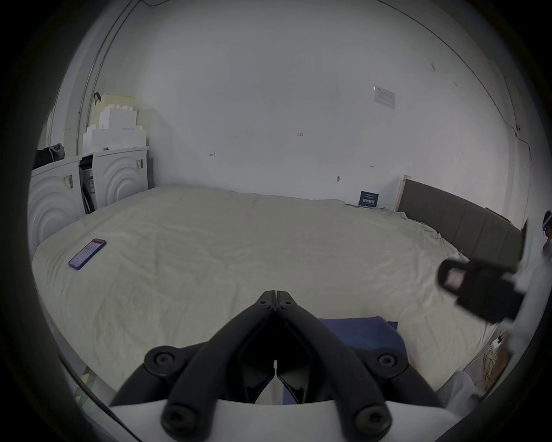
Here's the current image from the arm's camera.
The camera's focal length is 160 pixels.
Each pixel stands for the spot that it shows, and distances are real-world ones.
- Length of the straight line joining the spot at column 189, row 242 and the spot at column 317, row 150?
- around 40.5 in
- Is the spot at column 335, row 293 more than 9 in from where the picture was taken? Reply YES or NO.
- YES
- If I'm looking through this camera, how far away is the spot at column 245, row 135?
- around 42.0 in
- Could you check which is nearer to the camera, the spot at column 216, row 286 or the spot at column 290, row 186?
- the spot at column 216, row 286
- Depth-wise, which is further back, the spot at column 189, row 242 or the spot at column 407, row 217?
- the spot at column 407, row 217
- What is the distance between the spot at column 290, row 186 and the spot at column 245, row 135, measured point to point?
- around 19.8 in
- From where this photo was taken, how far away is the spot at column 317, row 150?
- around 43.0 in
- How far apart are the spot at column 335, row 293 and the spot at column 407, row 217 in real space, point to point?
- around 42.7 in
